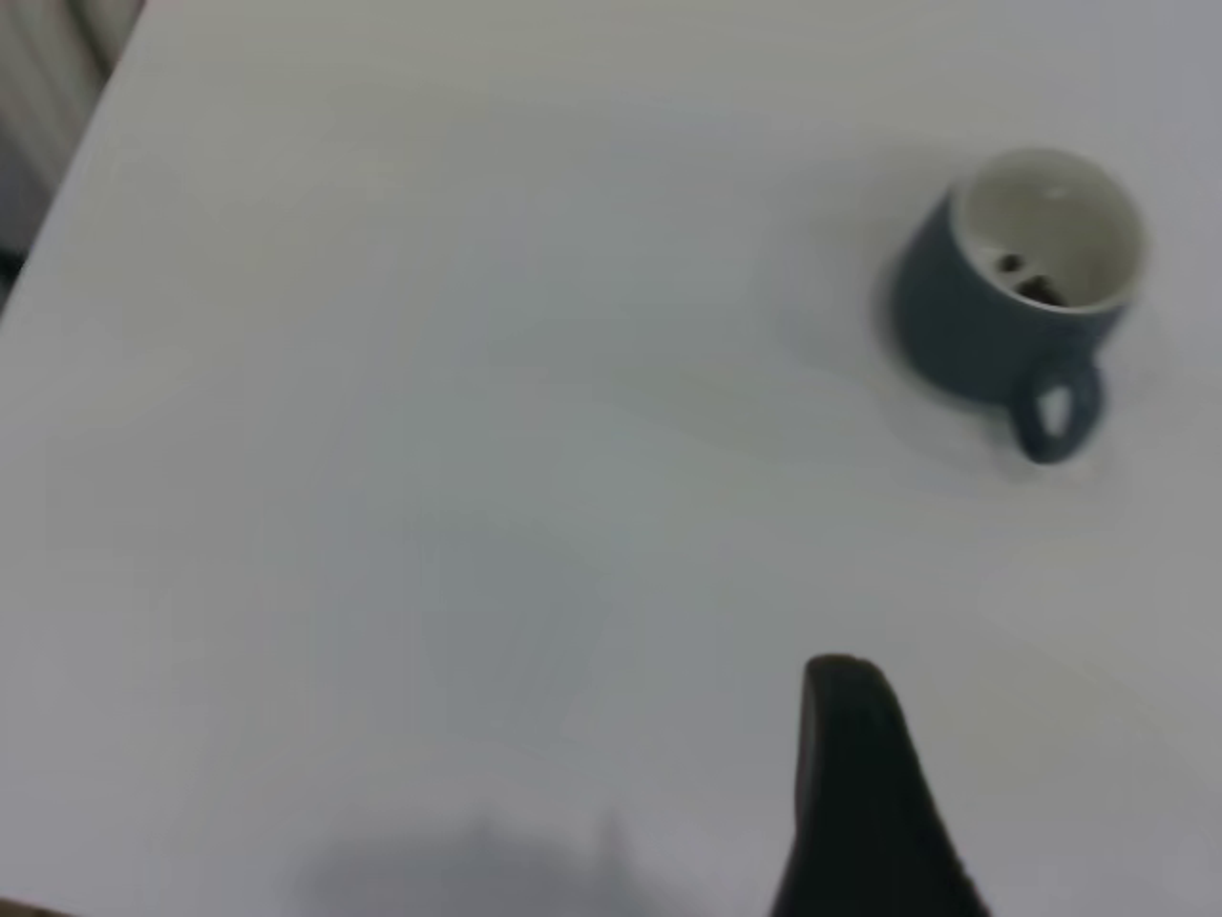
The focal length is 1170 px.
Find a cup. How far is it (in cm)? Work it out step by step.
Position in the image: (986, 319)
Opposite edges: (934, 213), (1103, 342)
Span in pixels = sqrt((1103 - 934)**2 + (342 - 213)**2) = 213 px
Physical span ~ 8.5 cm
Depth = focal length * physical span / span in pixels = 1170 * 8.5 / 213 = 46.7 cm
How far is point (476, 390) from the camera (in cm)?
52.8
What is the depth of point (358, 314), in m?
0.539
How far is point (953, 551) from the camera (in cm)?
50.9
